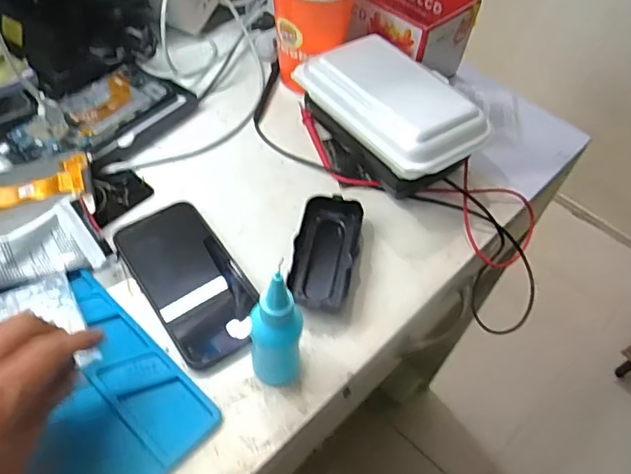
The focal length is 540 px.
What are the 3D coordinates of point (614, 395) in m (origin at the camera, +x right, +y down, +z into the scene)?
(0.680, 0.360, 1.222)

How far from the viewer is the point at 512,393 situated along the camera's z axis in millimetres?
1258

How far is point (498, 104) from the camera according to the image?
0.610 metres

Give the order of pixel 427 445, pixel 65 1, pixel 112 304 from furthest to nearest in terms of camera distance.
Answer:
pixel 427 445 → pixel 65 1 → pixel 112 304

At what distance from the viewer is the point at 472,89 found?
638mm

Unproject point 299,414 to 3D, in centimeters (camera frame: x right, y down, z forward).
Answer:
(-1.2, 12.8, 38.8)

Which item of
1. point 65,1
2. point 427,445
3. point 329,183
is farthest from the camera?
point 427,445

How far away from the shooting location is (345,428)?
110.9cm

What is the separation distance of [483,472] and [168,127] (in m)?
0.913

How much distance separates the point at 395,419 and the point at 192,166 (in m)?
0.787

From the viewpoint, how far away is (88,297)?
0.419 m

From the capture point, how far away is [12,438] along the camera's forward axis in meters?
0.278

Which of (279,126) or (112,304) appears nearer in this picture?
(112,304)

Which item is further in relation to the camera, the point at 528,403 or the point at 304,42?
the point at 528,403

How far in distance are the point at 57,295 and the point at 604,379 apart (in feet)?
4.000

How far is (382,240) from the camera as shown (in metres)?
0.484

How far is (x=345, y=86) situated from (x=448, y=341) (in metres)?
0.712

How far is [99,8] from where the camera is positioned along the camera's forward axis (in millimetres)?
594

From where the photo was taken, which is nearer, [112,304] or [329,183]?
[112,304]

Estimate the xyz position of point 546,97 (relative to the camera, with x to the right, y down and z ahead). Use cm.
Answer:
(70.7, -42.6, 164.7)

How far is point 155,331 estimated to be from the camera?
414 mm

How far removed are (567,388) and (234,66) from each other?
106.6 centimetres

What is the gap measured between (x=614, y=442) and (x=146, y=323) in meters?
1.178
